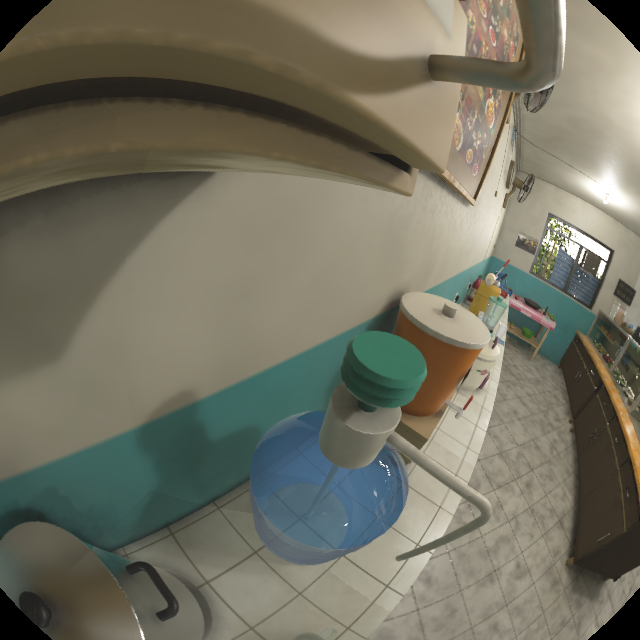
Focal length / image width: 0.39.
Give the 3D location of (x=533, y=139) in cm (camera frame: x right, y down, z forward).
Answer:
(244.0, -206.3, 157.7)

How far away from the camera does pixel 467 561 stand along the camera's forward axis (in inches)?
32.26

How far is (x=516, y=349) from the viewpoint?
3351mm

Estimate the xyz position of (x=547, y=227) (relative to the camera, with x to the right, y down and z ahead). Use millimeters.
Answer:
(3870, -1574, 2820)

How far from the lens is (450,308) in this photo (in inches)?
23.79

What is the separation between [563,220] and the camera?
2552 millimetres

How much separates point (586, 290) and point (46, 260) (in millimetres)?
5771

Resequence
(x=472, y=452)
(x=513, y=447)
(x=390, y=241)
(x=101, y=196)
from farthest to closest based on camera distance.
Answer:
(x=513, y=447) > (x=472, y=452) > (x=390, y=241) > (x=101, y=196)

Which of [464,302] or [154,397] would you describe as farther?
[464,302]

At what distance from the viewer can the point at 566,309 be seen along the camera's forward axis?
9.392 feet

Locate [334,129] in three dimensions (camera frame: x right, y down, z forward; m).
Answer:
(0.004, -0.059, 0.062)

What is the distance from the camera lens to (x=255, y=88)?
0.029 m

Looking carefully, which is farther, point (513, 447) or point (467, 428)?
point (513, 447)

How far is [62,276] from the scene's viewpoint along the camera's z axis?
5.24 inches

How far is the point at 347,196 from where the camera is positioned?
360 mm

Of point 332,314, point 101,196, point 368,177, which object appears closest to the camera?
point 368,177

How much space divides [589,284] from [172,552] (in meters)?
5.877

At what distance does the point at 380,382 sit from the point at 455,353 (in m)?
0.441

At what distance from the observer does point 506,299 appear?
2817 millimetres

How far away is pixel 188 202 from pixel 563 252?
5065 millimetres

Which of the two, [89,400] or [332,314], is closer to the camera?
[89,400]

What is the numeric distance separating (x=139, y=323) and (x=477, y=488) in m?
2.128

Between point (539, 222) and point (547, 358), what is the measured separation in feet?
8.025
